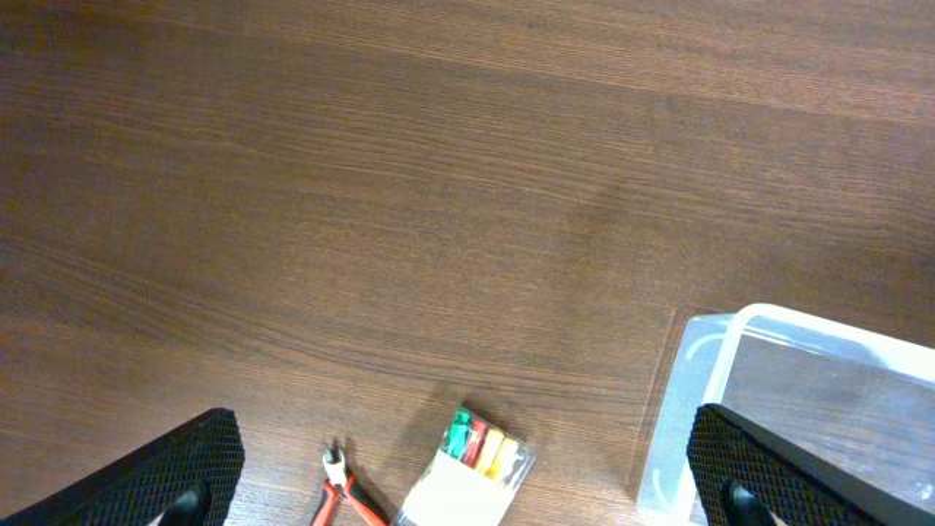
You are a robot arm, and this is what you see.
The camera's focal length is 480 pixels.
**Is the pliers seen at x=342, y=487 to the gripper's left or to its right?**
left

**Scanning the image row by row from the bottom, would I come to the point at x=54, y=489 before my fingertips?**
yes

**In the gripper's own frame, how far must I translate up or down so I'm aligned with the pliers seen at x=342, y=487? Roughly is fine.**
down by 251 millimetres

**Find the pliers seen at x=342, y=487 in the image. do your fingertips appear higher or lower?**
higher

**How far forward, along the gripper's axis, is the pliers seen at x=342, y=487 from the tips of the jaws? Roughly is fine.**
about 187 millimetres

